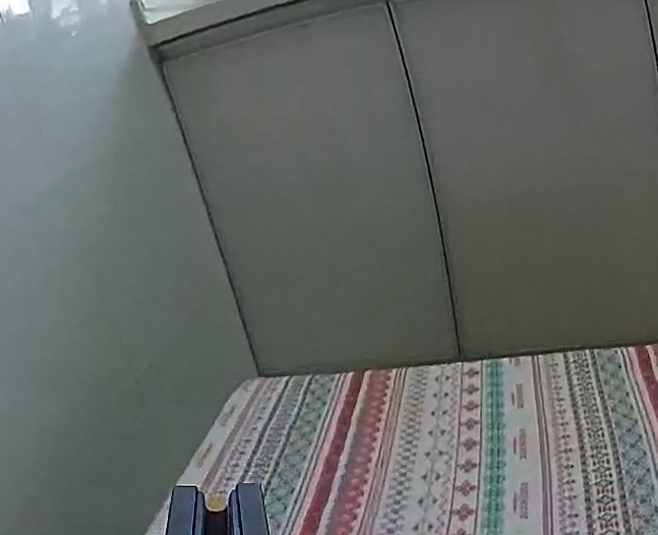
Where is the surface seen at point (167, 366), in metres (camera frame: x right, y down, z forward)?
(-0.247, 0.151, 0.930)

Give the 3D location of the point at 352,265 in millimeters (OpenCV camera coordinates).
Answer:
(42, -3, 1111)

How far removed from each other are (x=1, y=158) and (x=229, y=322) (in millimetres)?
587

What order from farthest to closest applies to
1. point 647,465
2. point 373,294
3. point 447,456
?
point 373,294, point 447,456, point 647,465

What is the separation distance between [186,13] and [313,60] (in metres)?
0.225

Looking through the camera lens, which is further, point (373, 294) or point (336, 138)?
point (373, 294)

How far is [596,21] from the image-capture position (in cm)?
85.5

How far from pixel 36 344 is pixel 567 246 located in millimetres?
825

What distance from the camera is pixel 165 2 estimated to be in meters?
1.054

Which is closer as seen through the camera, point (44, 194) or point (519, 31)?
point (44, 194)

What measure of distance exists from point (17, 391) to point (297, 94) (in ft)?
2.105

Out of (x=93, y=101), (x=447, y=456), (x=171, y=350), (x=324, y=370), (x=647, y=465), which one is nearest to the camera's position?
(x=647, y=465)

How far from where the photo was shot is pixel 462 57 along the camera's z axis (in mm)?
928

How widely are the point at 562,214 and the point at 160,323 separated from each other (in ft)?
2.202

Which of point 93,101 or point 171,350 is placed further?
point 171,350

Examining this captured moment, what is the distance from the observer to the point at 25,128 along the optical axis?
69.2 centimetres

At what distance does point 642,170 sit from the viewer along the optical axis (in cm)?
92.5

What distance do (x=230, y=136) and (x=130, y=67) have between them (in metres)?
0.212

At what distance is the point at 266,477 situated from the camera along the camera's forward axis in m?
0.559

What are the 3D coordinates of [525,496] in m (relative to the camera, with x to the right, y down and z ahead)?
(0.165, 0.178, 0.467)

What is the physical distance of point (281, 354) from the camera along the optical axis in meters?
1.222

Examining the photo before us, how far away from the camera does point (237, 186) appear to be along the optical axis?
109.9 centimetres

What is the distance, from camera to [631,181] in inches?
36.93
